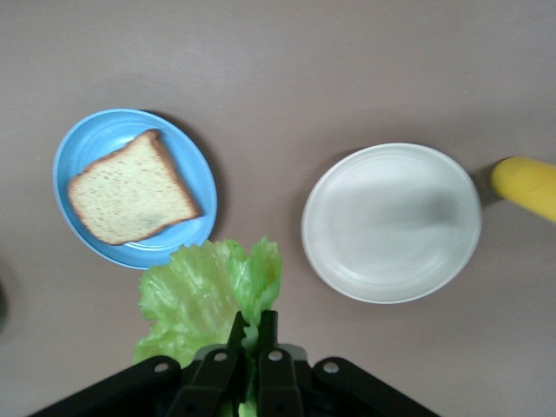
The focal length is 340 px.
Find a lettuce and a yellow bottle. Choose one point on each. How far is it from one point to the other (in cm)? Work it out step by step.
Lettuce: pixel (194, 295), depth ~ 17.3 cm
Yellow bottle: pixel (522, 180), depth ~ 32.9 cm
Difference in the image plane ~ 29.4 cm
Depth difference = 32.9 - 17.3 = 15.6 cm
Distance = sqrt(difference in the image plane**2 + depth difference**2) = sqrt(29.4**2 + 15.6**2) = 33.3 cm
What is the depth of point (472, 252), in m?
0.384
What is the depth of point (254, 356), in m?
0.128
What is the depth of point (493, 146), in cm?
37.1
